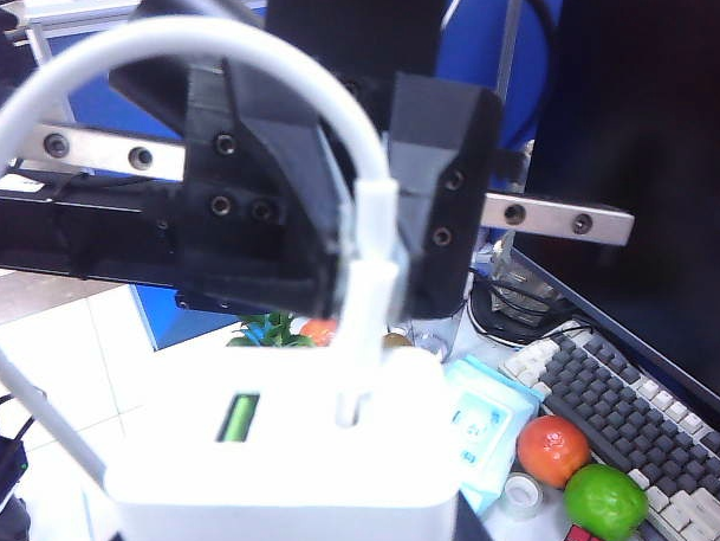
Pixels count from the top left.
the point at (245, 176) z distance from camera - 14.5 cm
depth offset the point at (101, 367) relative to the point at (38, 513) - 123.5 cm
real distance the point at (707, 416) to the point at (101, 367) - 178.1 cm
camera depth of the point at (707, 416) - 64.4 cm
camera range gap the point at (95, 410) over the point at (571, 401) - 103.9 cm
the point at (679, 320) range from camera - 50.6 cm
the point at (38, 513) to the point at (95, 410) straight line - 120.5 cm
